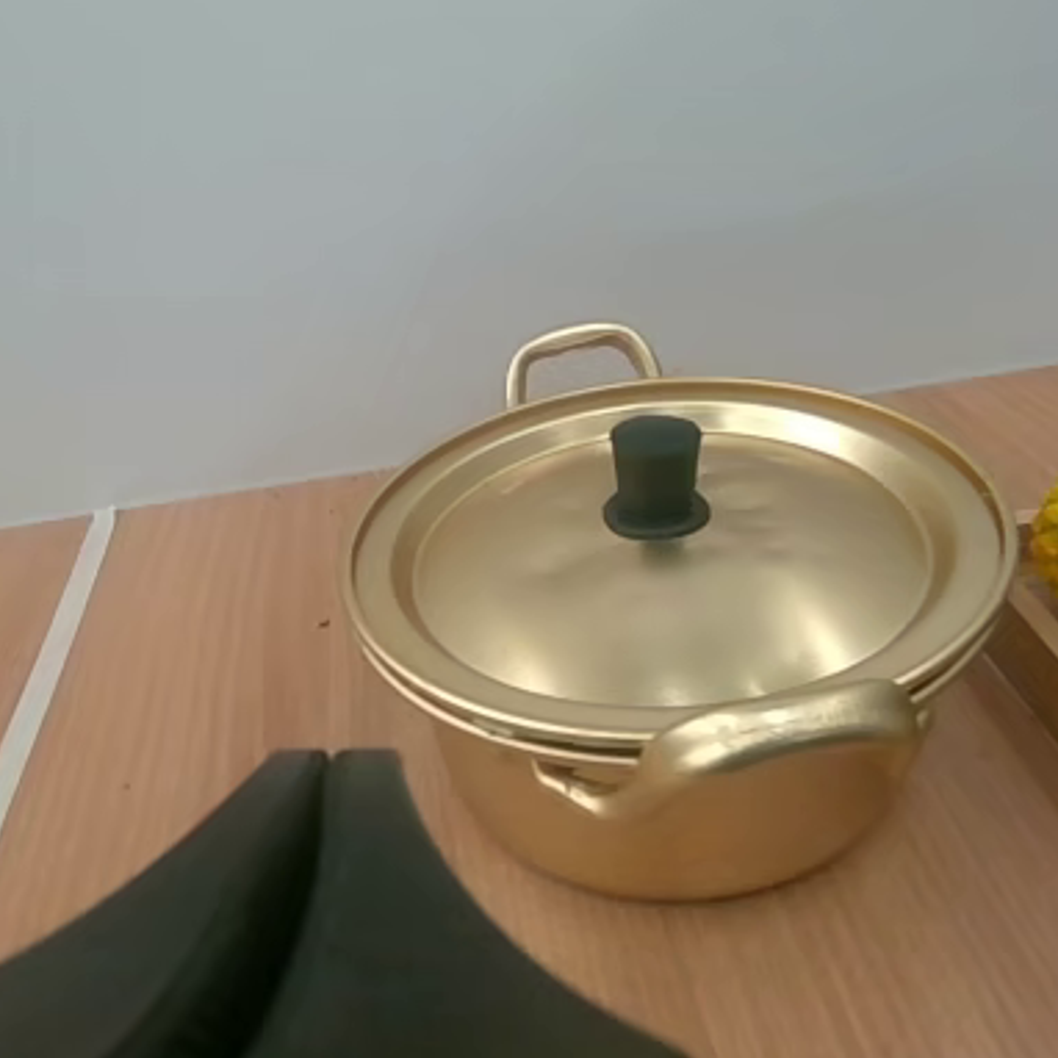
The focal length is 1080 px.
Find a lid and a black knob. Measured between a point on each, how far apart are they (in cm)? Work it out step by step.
Lid: at (616, 560), depth ≈ 27.3 cm
Black knob: at (657, 505), depth ≈ 27.6 cm
Difference in the image plane ≈ 1.8 cm
Depth difference = 27.6 - 27.3 = 0.3 cm
Total distance = √(difference in the image plane² + depth difference²) = √(1.8² + 0.3²) = 1.8 cm
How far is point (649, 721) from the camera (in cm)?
22.0
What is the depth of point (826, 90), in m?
0.425
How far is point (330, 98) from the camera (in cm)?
41.3
